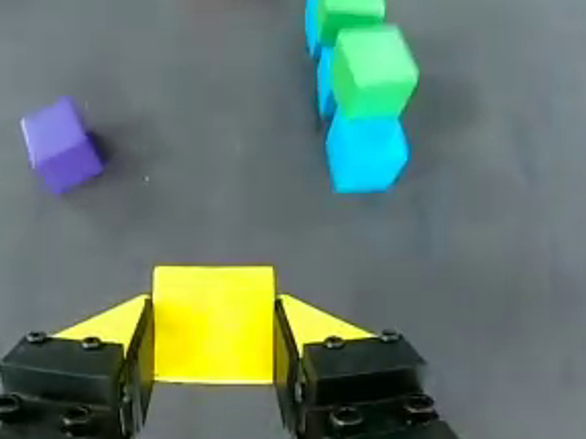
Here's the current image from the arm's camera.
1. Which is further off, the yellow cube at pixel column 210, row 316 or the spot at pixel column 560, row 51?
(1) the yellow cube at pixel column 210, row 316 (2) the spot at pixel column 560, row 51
(2)
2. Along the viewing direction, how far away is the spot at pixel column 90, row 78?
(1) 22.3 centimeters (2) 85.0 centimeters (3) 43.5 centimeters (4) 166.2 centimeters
(1)
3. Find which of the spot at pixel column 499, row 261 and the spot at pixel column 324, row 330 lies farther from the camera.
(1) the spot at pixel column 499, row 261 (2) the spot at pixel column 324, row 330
(1)
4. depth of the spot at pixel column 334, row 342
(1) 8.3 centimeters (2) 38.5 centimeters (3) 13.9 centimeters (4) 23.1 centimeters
(1)
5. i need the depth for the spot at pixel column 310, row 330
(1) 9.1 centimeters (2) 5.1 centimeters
(1)
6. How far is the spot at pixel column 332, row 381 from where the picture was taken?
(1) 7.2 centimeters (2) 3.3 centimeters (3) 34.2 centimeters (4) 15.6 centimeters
(1)
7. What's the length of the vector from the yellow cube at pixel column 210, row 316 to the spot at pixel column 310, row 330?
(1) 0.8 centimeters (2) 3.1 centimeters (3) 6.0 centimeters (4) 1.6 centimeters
(2)
